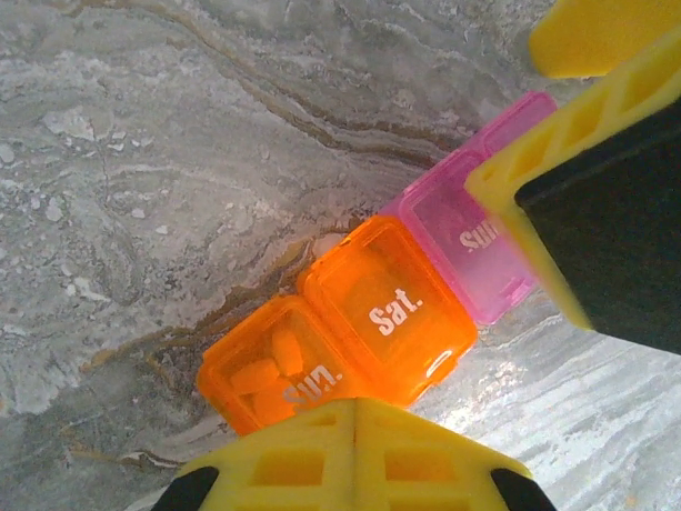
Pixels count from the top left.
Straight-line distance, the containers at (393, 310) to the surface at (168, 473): 68 mm.
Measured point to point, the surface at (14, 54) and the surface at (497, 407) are 159 mm apart.
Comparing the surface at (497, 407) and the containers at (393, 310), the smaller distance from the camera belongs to the containers at (393, 310).
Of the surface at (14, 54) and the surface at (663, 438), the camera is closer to the surface at (14, 54).
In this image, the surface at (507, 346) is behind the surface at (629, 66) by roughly 68 mm.
